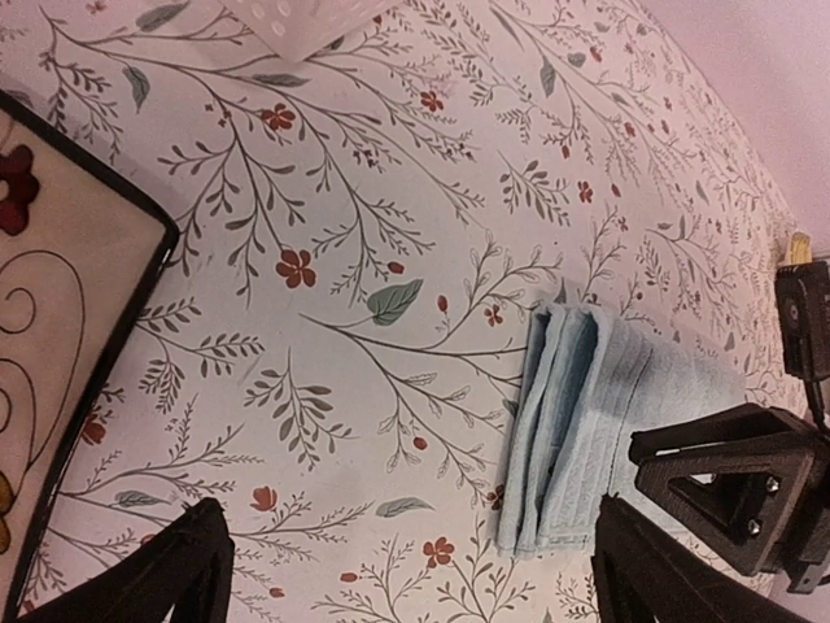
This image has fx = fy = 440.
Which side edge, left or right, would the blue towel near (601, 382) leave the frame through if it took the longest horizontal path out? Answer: left
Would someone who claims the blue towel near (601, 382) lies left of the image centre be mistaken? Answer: yes
